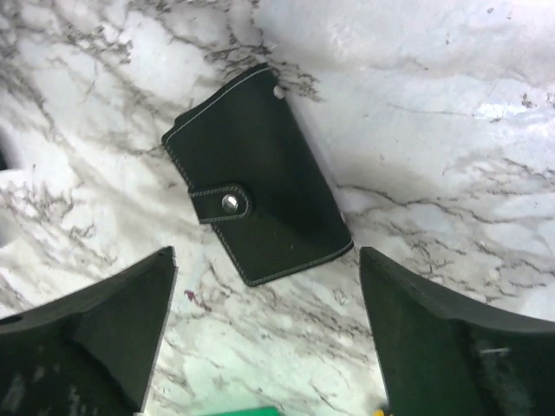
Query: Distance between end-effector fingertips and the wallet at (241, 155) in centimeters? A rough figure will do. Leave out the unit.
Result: 6
